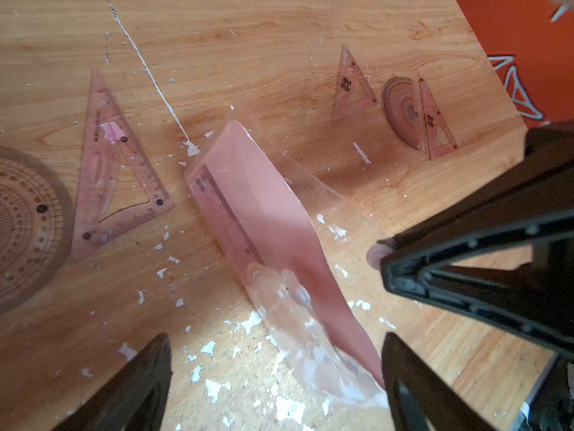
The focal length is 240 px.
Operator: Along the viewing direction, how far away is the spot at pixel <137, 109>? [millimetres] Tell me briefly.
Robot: From the viewpoint of this photo, the spot at pixel <137, 109> is 180 millimeters away.
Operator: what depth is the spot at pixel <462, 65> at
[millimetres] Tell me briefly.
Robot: Relative to the camera, the spot at pixel <462, 65> sits at a depth of 400 millimeters.
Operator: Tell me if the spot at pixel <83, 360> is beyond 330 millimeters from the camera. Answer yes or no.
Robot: no
